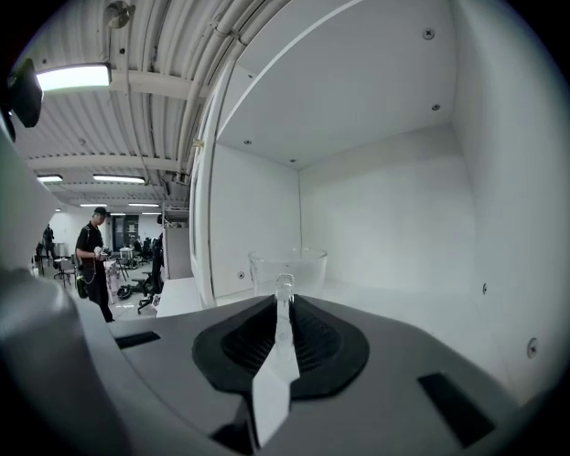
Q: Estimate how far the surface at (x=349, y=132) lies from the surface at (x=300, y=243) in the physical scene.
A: Looks like 299 mm.
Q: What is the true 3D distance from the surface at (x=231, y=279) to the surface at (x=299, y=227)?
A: That's roughly 228 mm.
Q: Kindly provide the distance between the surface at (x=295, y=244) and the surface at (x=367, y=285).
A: I'd say 206 mm.
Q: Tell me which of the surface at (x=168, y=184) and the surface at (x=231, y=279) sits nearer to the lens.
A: The surface at (x=231, y=279) is nearer.
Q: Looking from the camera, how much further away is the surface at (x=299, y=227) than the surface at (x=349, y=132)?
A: by 172 mm
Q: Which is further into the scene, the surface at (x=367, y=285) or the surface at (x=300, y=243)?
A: That's the surface at (x=300, y=243).
